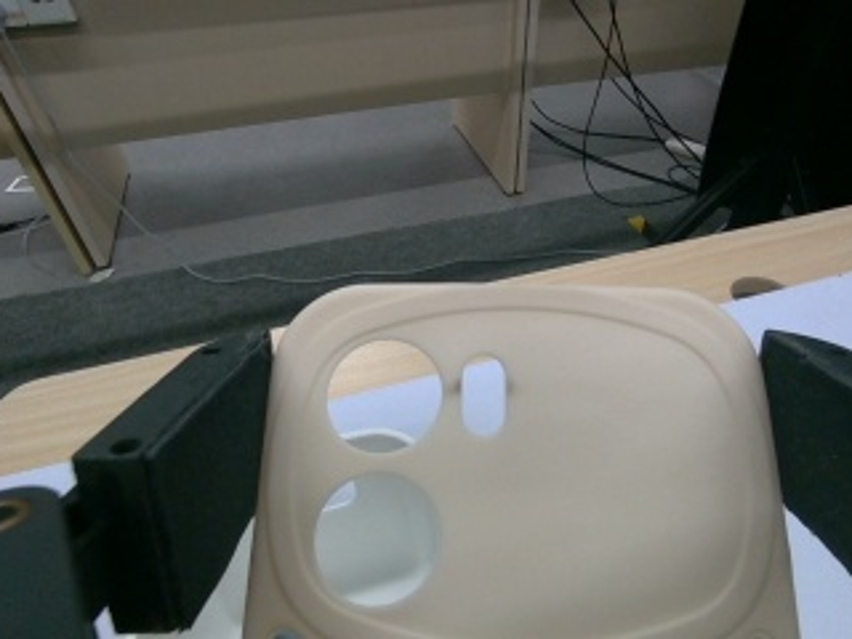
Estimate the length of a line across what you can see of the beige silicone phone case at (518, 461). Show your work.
True size ≈ 7.7 cm
Edge pixels: (264, 461), (773, 461)
Apparent size = 773 - 264 = 509 px
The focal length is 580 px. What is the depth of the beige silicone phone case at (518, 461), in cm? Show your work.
Depth = focal length * true size / apparent size = 580 * 7.7 / 509 = 8.8 cm
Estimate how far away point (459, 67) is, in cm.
155.3
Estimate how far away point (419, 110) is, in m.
2.304
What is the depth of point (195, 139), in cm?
215.5
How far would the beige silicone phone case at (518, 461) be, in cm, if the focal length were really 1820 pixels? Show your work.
Depth = focal length * true size / apparent size = 1820 * 7.7 / 509 = 27.5 cm
